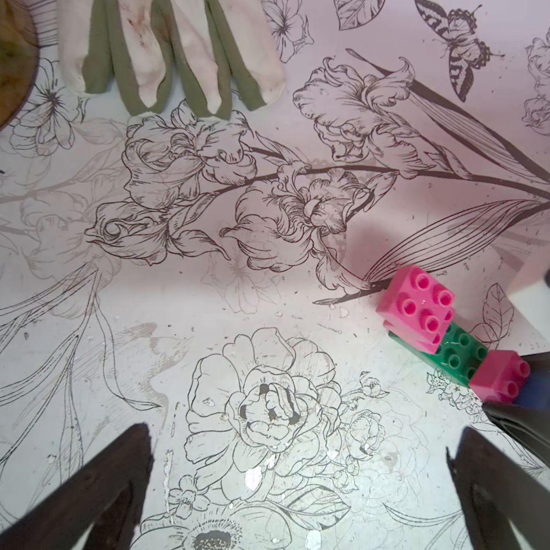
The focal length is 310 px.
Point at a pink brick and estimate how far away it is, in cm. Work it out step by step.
Position in the image: (500, 376)
Edges: (485, 401), (516, 353)
Apparent size = √((516 − 485)² + (401 − 353)²) = 57 px
True size ≈ 3.5 cm
Distance from the camera = focal length × true size / apparent size = 310 × 3.5 / 57 = 19.0 cm
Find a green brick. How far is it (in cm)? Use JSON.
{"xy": [460, 356], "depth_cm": 20.9}
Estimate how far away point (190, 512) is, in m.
0.19
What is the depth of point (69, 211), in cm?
20.2
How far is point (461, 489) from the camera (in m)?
0.10
